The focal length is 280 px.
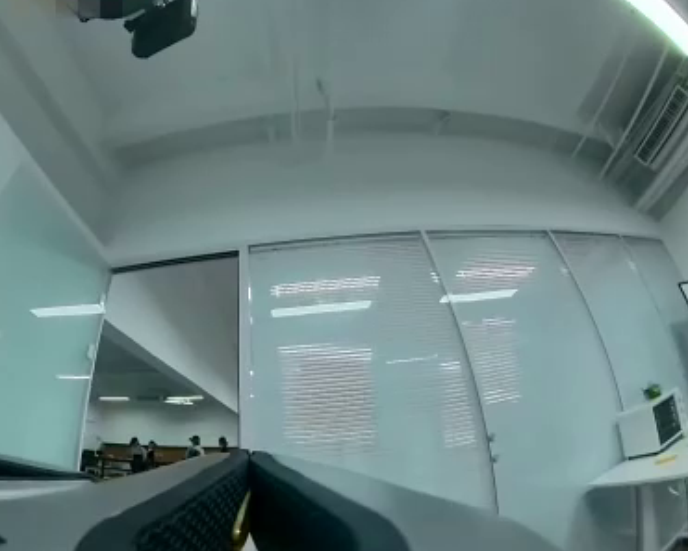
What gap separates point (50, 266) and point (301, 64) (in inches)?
77.67

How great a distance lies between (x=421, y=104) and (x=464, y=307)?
157.5 cm

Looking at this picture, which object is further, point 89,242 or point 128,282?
point 128,282

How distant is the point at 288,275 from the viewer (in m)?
1.519

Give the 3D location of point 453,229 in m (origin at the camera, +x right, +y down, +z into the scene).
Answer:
(0.695, -0.294, 1.845)

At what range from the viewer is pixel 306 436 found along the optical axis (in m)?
1.065

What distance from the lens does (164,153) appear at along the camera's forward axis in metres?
1.980

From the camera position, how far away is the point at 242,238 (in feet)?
5.208

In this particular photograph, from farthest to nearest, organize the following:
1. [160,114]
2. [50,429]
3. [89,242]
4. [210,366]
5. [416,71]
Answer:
[210,366] → [416,71] → [160,114] → [89,242] → [50,429]

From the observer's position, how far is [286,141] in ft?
7.339

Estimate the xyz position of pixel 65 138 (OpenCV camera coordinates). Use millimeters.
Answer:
(-1874, -1111, 1291)

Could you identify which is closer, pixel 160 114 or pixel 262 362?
pixel 262 362

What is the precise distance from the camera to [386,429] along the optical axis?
114.2 centimetres

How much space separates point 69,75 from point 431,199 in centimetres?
264.6

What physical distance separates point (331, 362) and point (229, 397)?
7.984ft

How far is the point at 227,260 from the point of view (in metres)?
1.565

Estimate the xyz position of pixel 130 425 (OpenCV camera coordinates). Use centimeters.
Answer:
(-276.1, 203.7, 267.7)

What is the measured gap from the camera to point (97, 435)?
245.9 cm

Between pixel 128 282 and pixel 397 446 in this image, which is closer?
pixel 397 446

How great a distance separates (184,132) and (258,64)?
2.637 feet

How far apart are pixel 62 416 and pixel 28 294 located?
620 mm

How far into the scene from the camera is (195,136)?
1.971 metres

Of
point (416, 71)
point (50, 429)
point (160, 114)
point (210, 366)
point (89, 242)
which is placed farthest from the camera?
point (210, 366)
